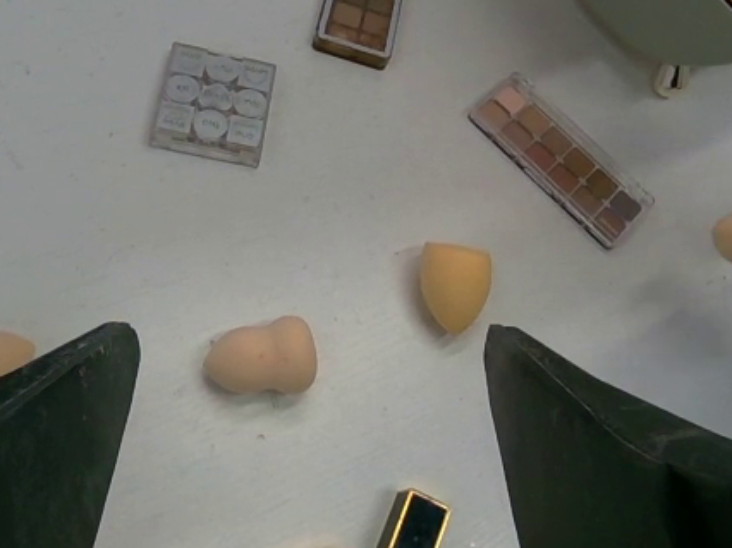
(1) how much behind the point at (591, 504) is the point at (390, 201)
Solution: by 324 millimetres
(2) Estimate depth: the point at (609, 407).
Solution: The point at (609, 407) sits about 97 millimetres away.
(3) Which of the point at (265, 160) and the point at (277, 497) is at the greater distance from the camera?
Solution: The point at (265, 160) is deeper.
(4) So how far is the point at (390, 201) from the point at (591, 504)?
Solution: Somewhere around 333 millimetres.
